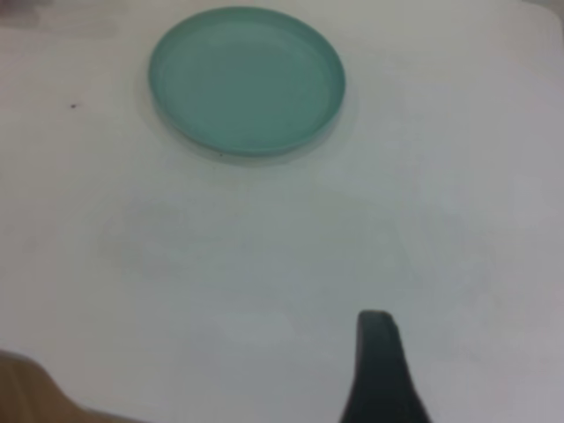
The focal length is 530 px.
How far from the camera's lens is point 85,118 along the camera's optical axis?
53.6cm

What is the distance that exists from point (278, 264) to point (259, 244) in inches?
1.01

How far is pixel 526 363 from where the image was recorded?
1.457ft

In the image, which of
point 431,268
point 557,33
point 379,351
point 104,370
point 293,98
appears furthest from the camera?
point 557,33

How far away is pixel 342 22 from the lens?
25.28 inches

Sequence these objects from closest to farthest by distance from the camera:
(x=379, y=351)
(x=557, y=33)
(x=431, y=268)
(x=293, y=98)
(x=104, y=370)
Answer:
(x=379, y=351) < (x=104, y=370) < (x=431, y=268) < (x=293, y=98) < (x=557, y=33)

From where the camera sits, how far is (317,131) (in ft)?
1.763

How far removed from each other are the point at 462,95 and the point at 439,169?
111 millimetres

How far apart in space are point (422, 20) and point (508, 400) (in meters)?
0.446

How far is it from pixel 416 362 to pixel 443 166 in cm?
20.7

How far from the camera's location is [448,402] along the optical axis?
42.3 cm

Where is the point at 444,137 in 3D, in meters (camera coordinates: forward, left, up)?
(0.563, -0.175, 0.083)

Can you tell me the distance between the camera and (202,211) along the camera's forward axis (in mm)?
492

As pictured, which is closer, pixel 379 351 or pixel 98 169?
pixel 379 351

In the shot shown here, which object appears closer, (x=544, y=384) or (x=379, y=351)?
(x=379, y=351)

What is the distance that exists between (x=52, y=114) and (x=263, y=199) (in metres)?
0.228

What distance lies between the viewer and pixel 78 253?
18.15 inches

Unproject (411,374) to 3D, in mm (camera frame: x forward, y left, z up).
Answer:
(430, -107, -126)

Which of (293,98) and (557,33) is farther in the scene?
(557,33)

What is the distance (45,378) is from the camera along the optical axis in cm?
40.7

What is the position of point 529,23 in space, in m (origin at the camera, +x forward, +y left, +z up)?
(0.670, -0.312, 0.239)

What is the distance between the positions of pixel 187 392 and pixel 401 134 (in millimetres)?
332

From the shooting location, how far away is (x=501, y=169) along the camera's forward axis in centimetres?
54.7
